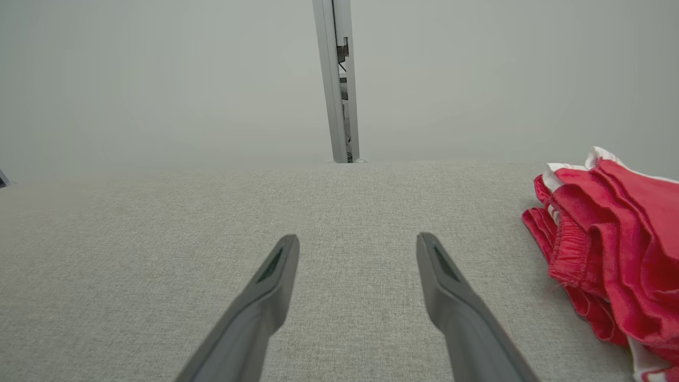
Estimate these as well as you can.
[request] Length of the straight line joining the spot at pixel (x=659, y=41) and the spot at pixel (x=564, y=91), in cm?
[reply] 17.1 centimetres
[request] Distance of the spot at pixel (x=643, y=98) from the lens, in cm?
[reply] 53.6 centimetres
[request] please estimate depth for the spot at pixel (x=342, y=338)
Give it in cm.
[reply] 18.5 centimetres
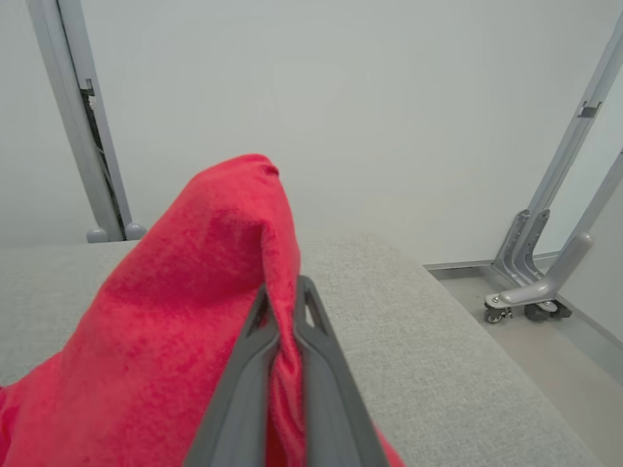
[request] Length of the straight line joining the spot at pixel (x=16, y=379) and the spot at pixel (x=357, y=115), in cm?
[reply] 58.0 centimetres
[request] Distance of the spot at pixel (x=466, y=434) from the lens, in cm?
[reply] 19.4 centimetres
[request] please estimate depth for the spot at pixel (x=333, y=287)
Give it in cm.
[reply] 31.0 centimetres
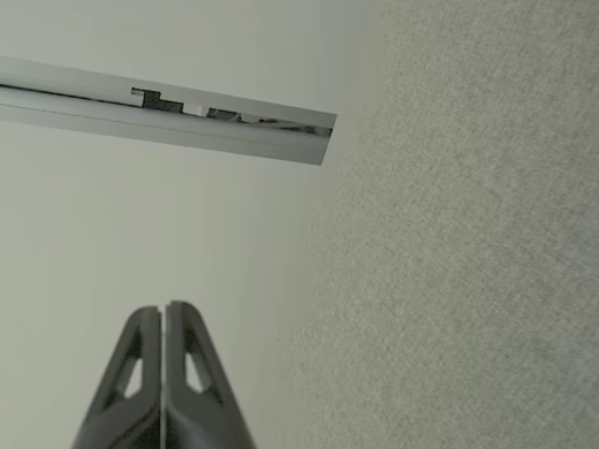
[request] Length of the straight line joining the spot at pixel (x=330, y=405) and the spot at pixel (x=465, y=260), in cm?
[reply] 13.4 centimetres
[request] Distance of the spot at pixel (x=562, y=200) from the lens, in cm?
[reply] 20.4 centimetres
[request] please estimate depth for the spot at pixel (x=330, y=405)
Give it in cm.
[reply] 33.3 centimetres
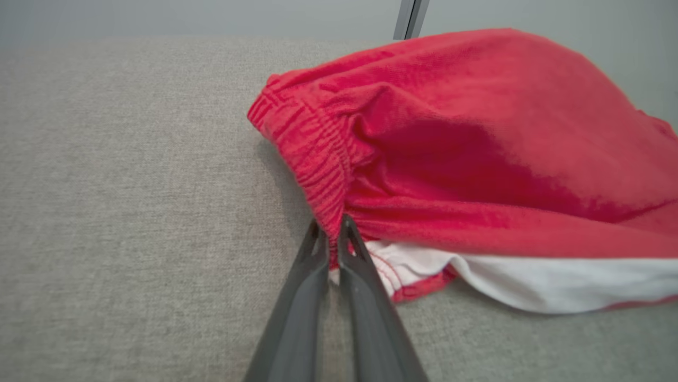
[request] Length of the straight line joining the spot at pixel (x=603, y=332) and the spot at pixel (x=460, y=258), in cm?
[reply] 7.3 centimetres
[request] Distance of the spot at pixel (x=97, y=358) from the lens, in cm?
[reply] 8.3 centimetres
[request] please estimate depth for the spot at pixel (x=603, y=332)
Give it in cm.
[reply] 10.4 centimetres
